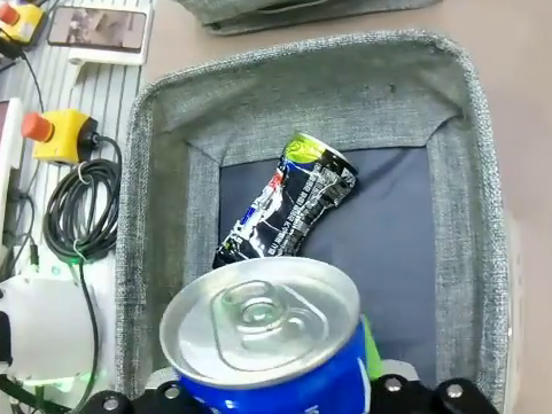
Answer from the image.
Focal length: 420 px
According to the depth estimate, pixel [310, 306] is 105 millimeters from the camera.
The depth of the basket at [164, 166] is 302 millimeters.
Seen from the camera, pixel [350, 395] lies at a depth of 90 millimeters.
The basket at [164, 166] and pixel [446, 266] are 213 millimeters apart.
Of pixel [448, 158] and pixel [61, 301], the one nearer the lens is pixel [448, 158].
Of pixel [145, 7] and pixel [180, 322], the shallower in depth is pixel [180, 322].
